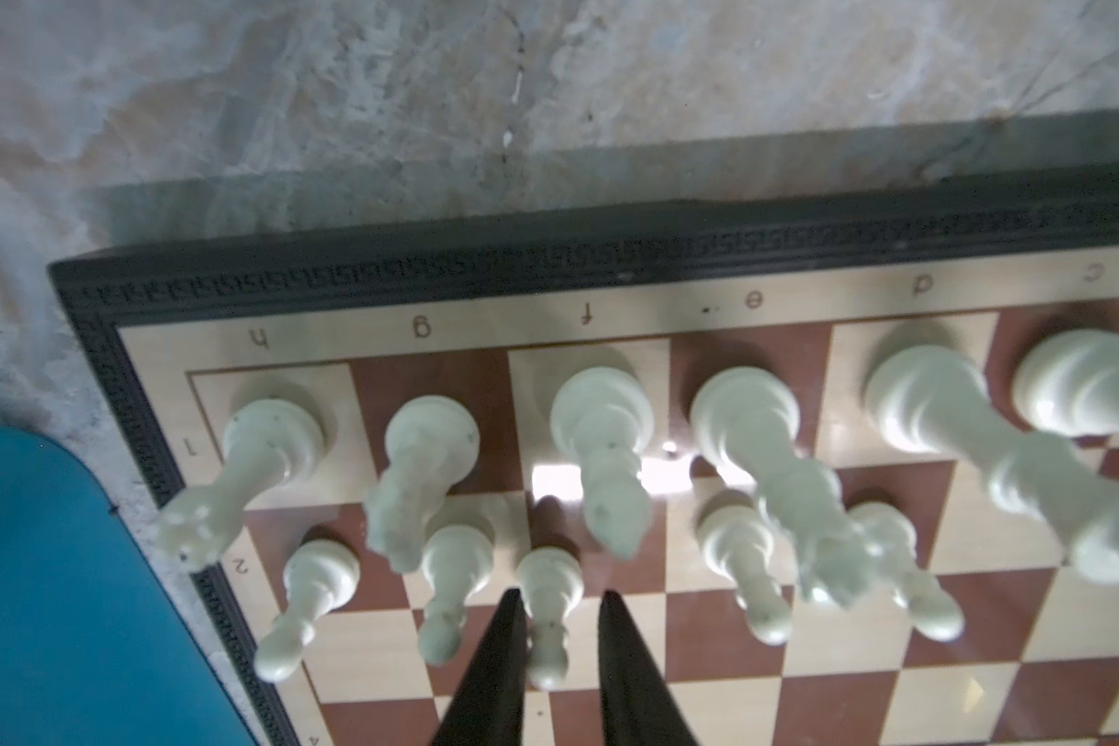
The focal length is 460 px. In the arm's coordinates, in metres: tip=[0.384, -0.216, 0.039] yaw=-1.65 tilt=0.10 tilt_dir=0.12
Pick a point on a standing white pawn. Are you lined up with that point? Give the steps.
Standing white pawn: pixel (550, 601)
Going straight down, the gripper lands at: (555, 613)
Gap right in the picture ≈ -0.001 m
Gap up in the picture ≈ -0.001 m
Picture right, in the arm's axes = (cos(yaw), sin(yaw)) = (cos(-1.65), sin(-1.65)) = (-0.079, -0.997)
Picture up, in the arm's axes = (-sin(yaw), cos(yaw)) = (0.997, -0.079)
Move = gap right · picture right + gap up · picture up = -0.001 · (-0.079, -0.997) + (-0.001) · (0.997, -0.079) = (-0.001, 0.001) m
Target = tip + move = (0.384, -0.216) + (-0.001, 0.001) = (0.383, -0.215) m
Distance to move = √((-0.001)² + 0.001²) = 0.001 m
Lined up (within 0.02 m)? 0.001 < 0.02, so yes
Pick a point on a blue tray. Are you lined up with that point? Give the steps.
Blue tray: pixel (19, 565)
Going straight down, the gripper lands at: (555, 613)
Gap right in the picture ≈ -0.117 m
Gap up in the picture ≈ 0.004 m
Picture right, in the arm's axes = (cos(yaw), sin(yaw)) = (cos(-1.65), sin(-1.65)) = (-0.079, -0.997)
Picture up, in the arm's axes = (-sin(yaw), cos(yaw)) = (0.997, -0.079)
Move = gap right · picture right + gap up · picture up = -0.117 · (-0.079, -0.997) + 0.004 · (0.997, -0.079) = (0.013, 0.116) m
Target = tip + move = (0.384, -0.216) + (0.013, 0.116) = (0.397, -0.100) m
Distance to move = √(0.013² + 0.116²) = 0.117 m
Lined up (within 0.02 m)? 0.117 ≥ 0.02, so no
